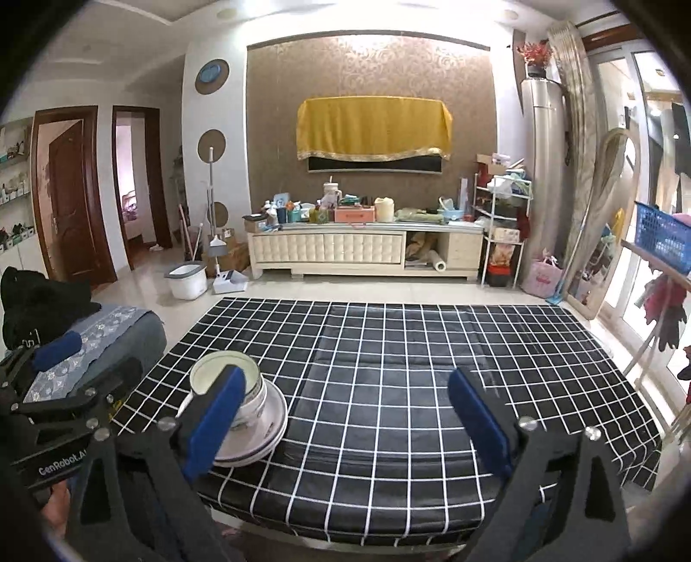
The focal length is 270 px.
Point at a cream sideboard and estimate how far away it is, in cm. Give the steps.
Location: (332, 248)
Edges: (364, 275), (365, 225)
Span in the image = √((365 - 364)² + (275 - 225)²) = 50 px
Real span ≈ 36.4 cm
Distance = focal length · real span / span in the image = 270 · 36.4 / 50 = 196.6 cm
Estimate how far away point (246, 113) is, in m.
1.737
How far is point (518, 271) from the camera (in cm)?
174.4
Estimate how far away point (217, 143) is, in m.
1.841
